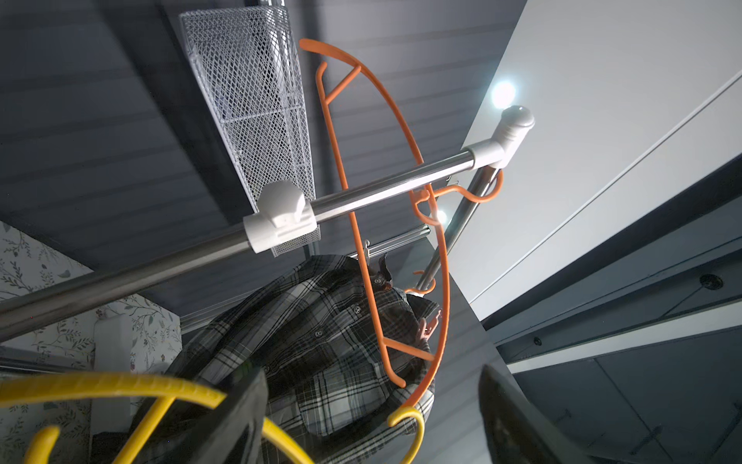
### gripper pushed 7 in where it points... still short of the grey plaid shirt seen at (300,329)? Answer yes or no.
yes

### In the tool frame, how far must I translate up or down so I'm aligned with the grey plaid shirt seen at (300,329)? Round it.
28 cm down

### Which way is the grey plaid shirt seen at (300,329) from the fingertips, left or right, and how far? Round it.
13 cm to the left

